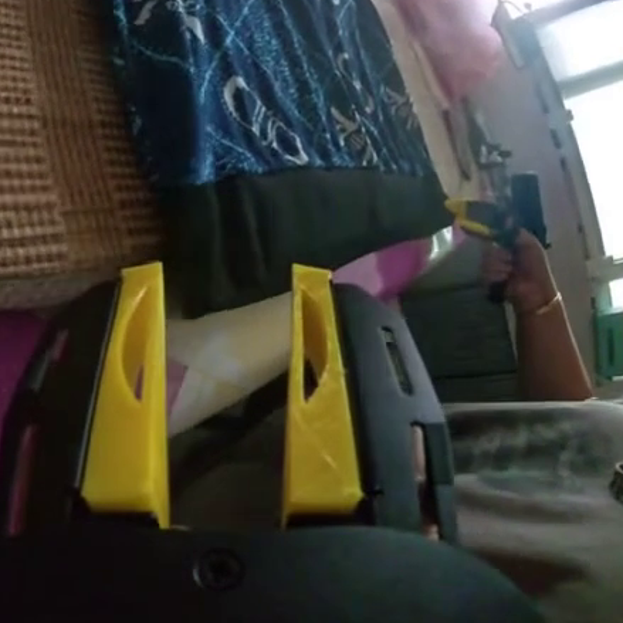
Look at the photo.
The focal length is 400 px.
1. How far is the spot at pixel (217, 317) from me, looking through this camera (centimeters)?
25.4
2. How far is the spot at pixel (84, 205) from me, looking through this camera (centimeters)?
17.2
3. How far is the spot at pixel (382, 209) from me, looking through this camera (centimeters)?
45.0
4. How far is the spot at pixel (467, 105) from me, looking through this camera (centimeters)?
125.8
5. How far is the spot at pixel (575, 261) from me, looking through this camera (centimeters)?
145.0
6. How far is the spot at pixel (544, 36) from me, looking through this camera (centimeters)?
127.5
